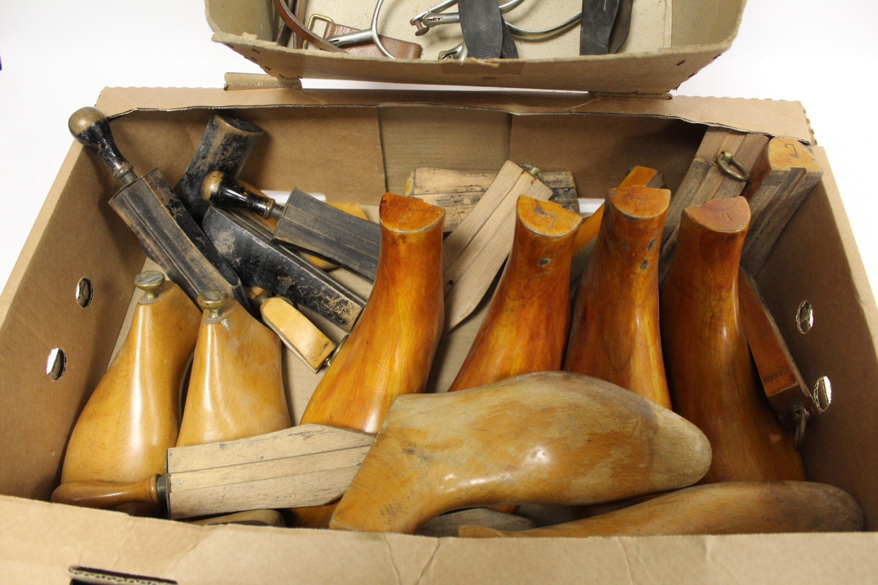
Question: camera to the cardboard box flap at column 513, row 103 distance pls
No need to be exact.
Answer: 0.55 m.

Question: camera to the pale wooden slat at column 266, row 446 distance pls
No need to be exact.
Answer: 0.47 m.

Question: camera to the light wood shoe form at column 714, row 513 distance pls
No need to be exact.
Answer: 0.40 m.

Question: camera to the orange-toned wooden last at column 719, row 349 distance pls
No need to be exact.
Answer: 0.48 m.

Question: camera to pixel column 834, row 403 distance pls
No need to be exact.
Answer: 0.46 m.

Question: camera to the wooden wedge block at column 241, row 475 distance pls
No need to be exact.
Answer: 0.46 m.

